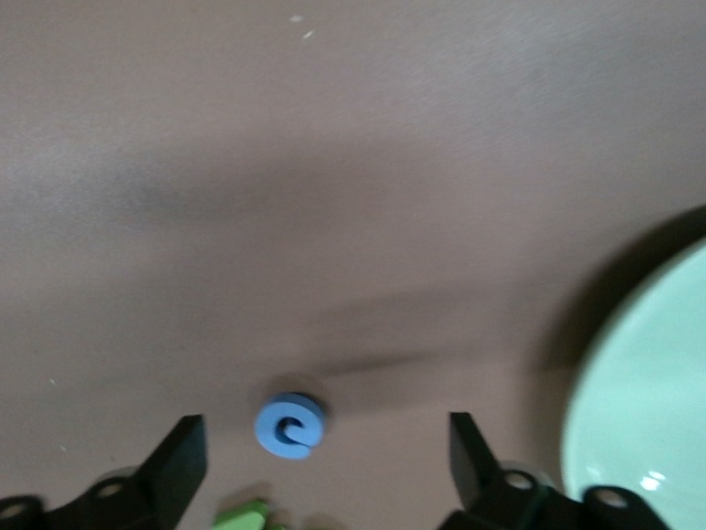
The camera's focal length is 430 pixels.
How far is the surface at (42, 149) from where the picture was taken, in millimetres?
171 mm.

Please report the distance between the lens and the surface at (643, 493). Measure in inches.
8.1 in.

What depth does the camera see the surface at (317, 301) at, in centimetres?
18.9 cm.

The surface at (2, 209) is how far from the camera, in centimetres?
17.9 cm.

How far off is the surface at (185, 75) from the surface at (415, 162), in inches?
3.7 in.

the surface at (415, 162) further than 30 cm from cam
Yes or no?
No.

